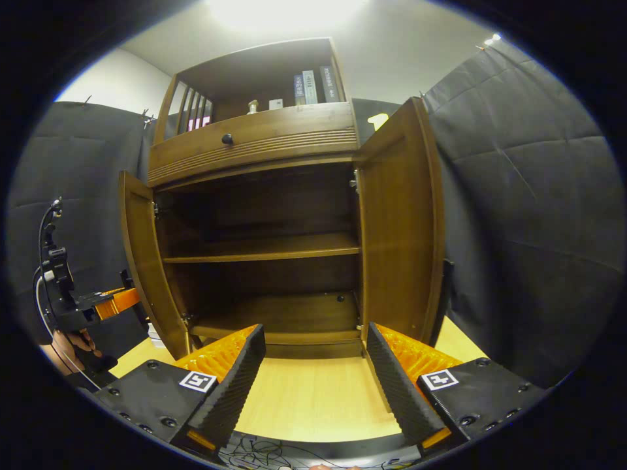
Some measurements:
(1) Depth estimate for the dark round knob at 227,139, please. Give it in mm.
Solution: About 379 millimeters
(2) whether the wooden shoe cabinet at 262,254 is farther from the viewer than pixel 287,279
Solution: No
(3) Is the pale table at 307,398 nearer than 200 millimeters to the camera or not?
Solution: No
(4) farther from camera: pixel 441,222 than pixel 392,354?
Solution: Yes
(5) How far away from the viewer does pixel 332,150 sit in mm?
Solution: About 394 millimeters
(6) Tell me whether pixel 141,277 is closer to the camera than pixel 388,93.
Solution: Yes
